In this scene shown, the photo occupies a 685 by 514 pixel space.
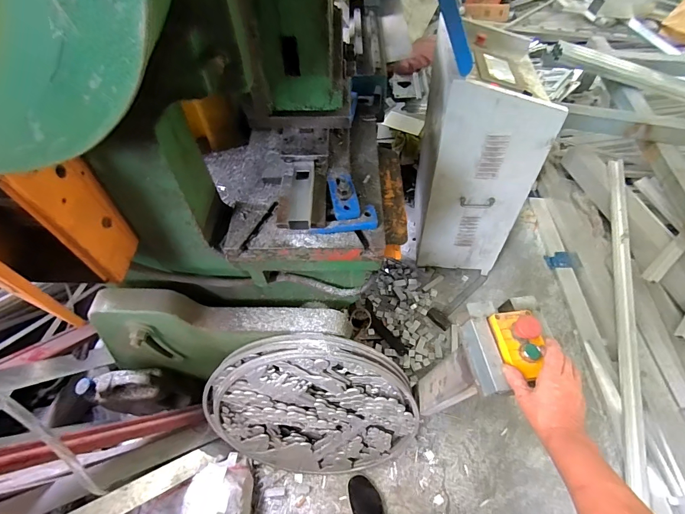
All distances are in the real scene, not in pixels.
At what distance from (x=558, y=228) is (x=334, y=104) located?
57.96 inches

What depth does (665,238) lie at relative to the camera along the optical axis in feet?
4.956

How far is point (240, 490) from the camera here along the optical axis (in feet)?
3.438

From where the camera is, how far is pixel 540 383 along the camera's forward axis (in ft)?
1.608

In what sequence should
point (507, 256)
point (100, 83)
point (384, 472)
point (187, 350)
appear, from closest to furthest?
point (100, 83) < point (187, 350) < point (384, 472) < point (507, 256)

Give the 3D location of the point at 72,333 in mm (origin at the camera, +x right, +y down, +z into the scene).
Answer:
(-932, 264, 1210)

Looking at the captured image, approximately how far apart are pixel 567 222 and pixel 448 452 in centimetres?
118.1

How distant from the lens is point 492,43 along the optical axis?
122.8 centimetres

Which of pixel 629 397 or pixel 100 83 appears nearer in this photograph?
pixel 100 83

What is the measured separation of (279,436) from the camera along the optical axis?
1074mm

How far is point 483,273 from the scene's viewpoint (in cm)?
155.3

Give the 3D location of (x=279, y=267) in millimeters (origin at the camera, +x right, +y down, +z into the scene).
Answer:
(-138, 24, 767)

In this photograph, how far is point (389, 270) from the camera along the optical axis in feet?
5.225

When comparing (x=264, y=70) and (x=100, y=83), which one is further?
(x=264, y=70)

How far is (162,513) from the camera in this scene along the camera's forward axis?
1.045 meters

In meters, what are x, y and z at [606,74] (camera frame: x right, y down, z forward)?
(1.562, -1.076, 2.072)

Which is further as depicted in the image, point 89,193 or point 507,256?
point 507,256

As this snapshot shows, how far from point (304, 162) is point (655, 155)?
5.353 ft

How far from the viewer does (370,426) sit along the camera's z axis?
1.036 meters

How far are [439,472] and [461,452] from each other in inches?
4.10

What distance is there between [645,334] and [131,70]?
1.699 meters

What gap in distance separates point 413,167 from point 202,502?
163.6 centimetres

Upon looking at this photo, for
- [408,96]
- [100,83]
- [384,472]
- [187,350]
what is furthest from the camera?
[408,96]
